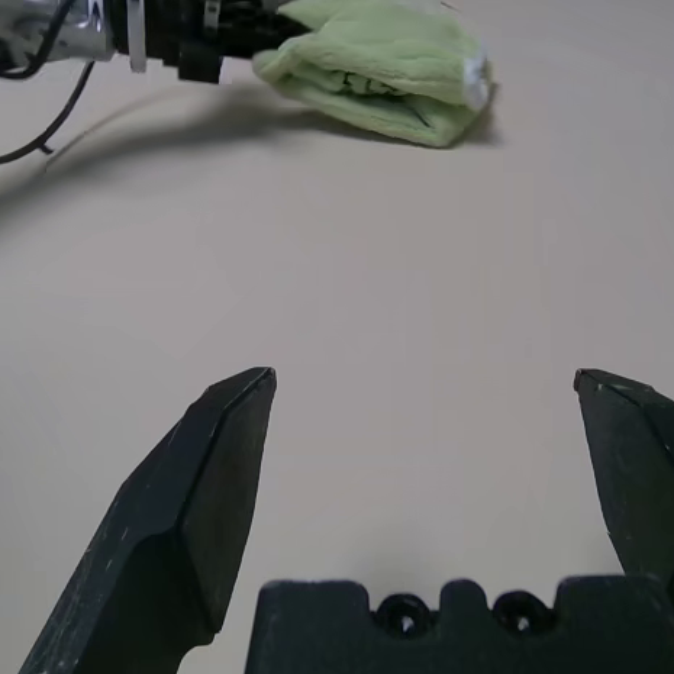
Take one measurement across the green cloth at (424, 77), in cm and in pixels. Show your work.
True span ≈ 12.6 cm
Endpoints: (309, 33), (487, 102)
Span in pixels = √((487 - 309)² + (102 - 33)²) = 191 px
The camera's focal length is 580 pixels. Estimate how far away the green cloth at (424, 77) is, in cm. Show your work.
Depth = focal length × true span / span in pixels = 580 × 12.6 / 191 = 38.3 cm
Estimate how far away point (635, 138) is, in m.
0.376
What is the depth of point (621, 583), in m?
0.065
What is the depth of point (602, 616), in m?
0.061
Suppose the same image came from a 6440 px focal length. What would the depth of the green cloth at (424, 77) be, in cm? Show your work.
Depth = focal length × true span / span in pixels = 6440 × 12.6 / 191 = 424.8 cm
